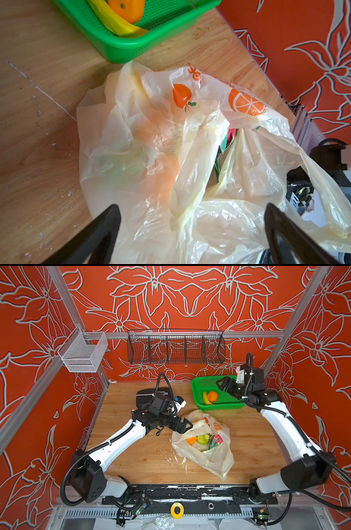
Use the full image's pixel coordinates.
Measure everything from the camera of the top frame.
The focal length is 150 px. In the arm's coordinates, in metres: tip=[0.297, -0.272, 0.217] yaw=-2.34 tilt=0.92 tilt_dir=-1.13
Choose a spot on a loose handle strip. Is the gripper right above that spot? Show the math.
Loose handle strip: at (196, 160)
Going straight down, the gripper lands at: (154, 201)
Gap right in the image ≈ 0.021 m
Gap up in the image ≈ 0.037 m
Image right, in the arm's axes = (cos(yaw), sin(yaw)) = (cos(-2.34), sin(-2.34)) = (-0.696, -0.718)
Image up, in the arm's axes = (-sin(yaw), cos(yaw)) = (0.718, -0.696)
Move = gap right × image right + gap up × image up = 0.021 × (-0.696, -0.718) + 0.037 × (0.718, -0.696) = (0.012, -0.041) m
Goal = tip + move = (0.297, -0.272) + (0.012, -0.041) = (0.309, -0.313) m
Distance to move = √(0.012² + (-0.041)²) = 0.043 m
Lined up (within 0.02 m)? 0.043 ≥ 0.02, so no
